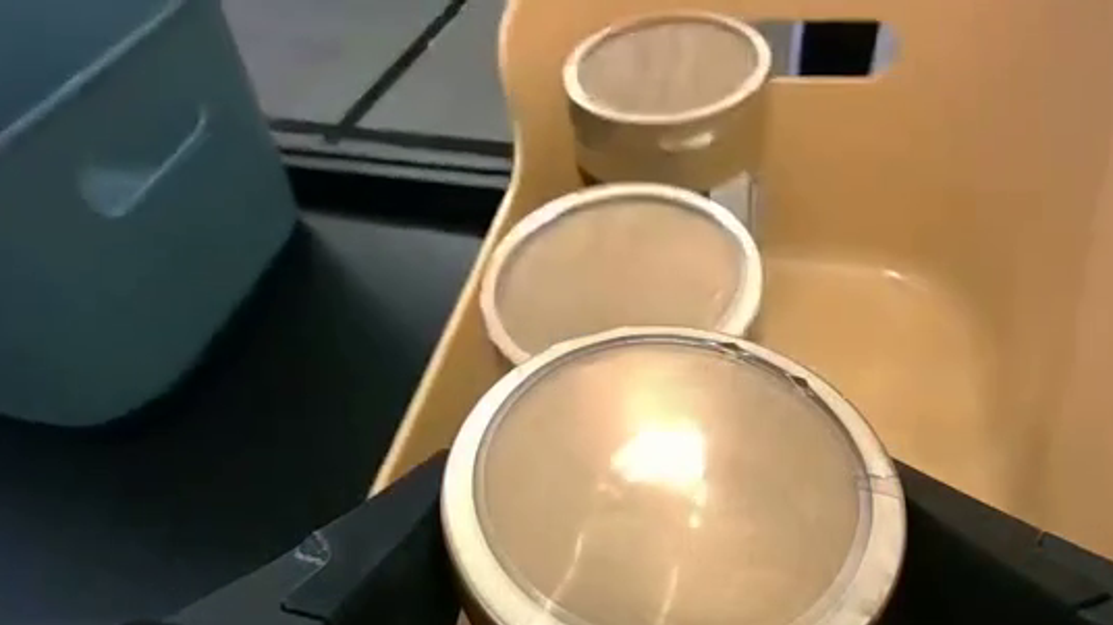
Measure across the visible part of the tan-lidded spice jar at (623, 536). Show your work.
Physical size ≈ 5.4 cm
Opposite edges: (445, 536), (904, 536)
Apparent size = 904 - 445 = 459 px
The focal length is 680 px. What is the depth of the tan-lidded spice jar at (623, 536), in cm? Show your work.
Depth = focal length · physical size / apparent size = 680 · 5.4 / 459 = 8.0 cm
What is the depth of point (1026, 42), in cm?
19.8
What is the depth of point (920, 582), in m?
0.08
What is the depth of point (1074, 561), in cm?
6.9
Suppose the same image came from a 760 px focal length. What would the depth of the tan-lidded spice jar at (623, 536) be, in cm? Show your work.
Depth = focal length · physical size / apparent size = 760 · 5.4 / 459 = 8.9 cm
